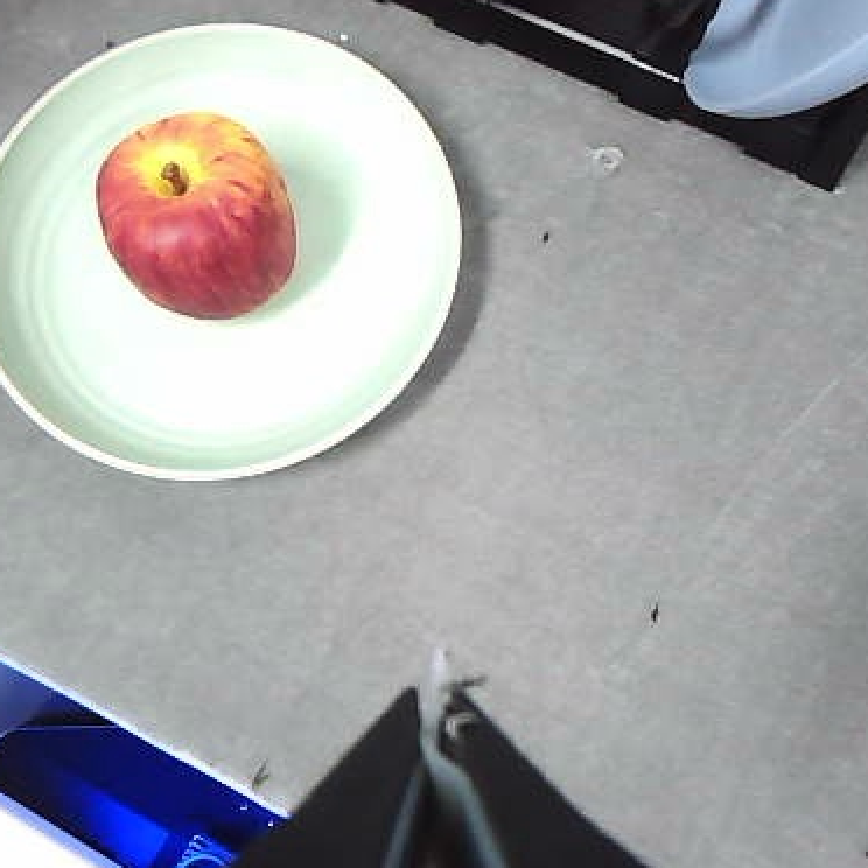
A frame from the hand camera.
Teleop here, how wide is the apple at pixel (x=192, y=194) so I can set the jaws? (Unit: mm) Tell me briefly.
The apple at pixel (x=192, y=194) measures 67 mm across.

